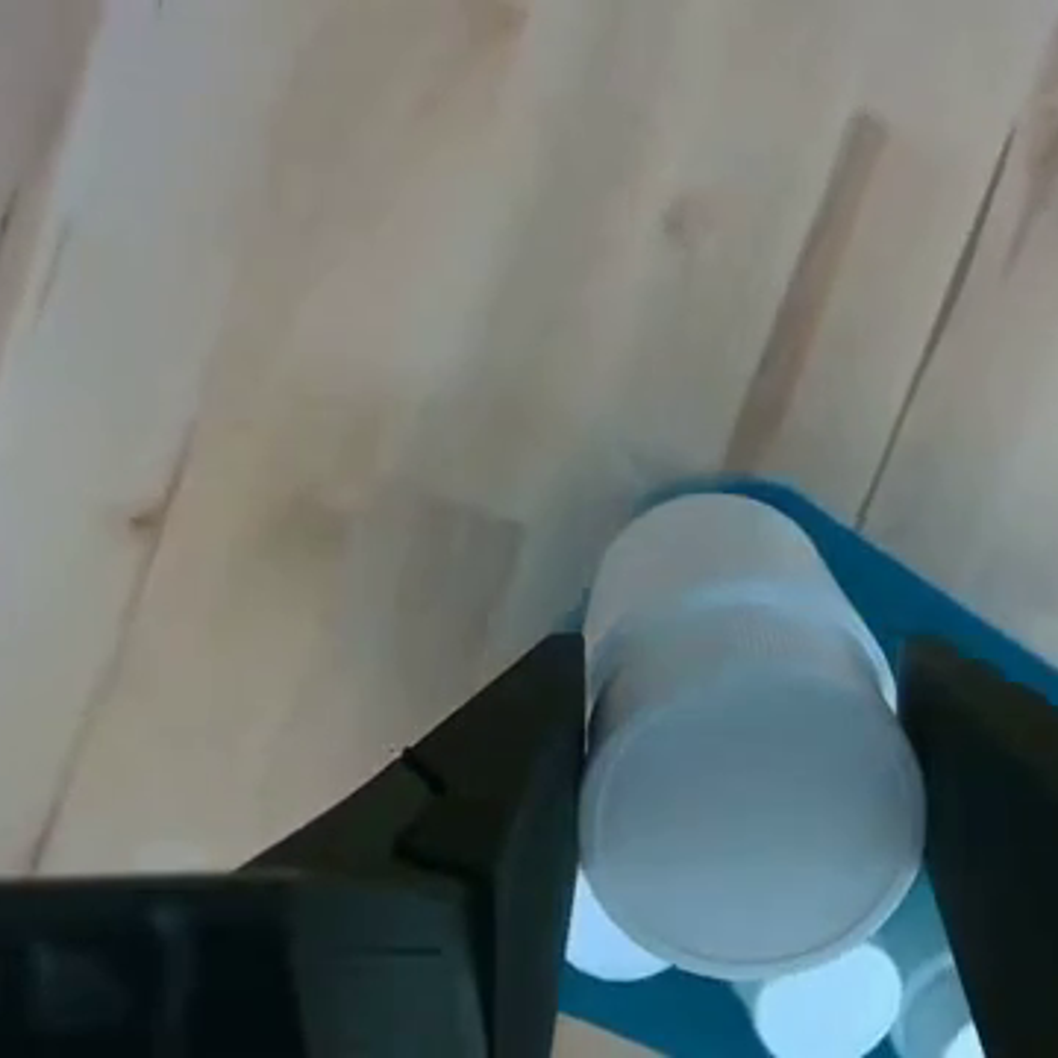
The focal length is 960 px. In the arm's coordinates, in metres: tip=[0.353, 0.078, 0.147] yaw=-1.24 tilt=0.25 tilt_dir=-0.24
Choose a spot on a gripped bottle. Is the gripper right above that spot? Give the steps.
Gripped bottle: pixel (745, 733)
Going straight down, the gripper lands at: (760, 685)
Error right in the picture ≈ -0.006 m
Error up in the picture ≈ 0.001 m
Picture right, in the arm's axes = (cos(yaw), sin(yaw)) = (cos(-1.24), sin(-1.24)) = (0.325, -0.946)
Picture up, in the arm's axes = (-sin(yaw), cos(yaw)) = (0.946, 0.325)
Move = error right · picture right + error up · picture up = -0.006 · (0.325, -0.946) + 0.001 · (0.946, 0.325) = (-0.001, 0.006) m
New position = tip + move = (0.353, 0.078) + (-0.001, 0.006) = (0.352, 0.084) m
Length of the move = √((-0.001)² + 0.006²) = 0.006 m
Lined up (within 0.02 m)? 0.006 < 0.02, so yes
